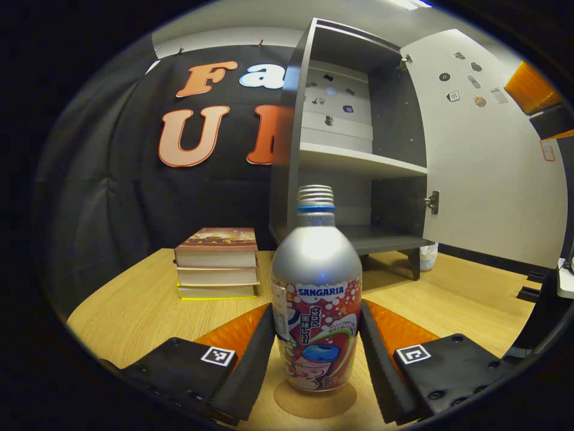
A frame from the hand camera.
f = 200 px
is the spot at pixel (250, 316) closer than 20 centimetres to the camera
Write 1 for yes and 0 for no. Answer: 1
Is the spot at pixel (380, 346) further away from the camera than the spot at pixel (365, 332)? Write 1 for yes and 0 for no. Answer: 0
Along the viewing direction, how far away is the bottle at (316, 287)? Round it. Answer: roughly 9 centimetres
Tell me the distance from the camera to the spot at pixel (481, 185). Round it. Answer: roughly 23 centimetres
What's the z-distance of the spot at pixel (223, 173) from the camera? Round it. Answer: roughly 71 centimetres
